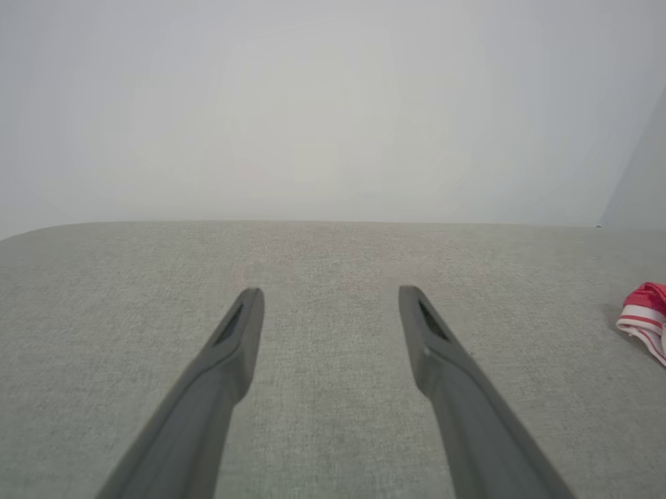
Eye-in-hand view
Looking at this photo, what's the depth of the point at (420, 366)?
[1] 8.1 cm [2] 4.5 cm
1
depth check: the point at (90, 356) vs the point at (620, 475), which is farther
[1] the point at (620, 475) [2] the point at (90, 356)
2
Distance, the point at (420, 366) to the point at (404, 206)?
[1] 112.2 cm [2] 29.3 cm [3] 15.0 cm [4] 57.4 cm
4
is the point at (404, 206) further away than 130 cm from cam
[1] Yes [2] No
2
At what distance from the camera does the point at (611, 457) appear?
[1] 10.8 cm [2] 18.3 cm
2
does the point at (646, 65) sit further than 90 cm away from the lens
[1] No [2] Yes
1
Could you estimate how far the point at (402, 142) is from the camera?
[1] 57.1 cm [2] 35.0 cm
1
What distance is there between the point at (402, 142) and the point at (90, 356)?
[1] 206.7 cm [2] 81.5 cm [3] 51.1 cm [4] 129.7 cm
3
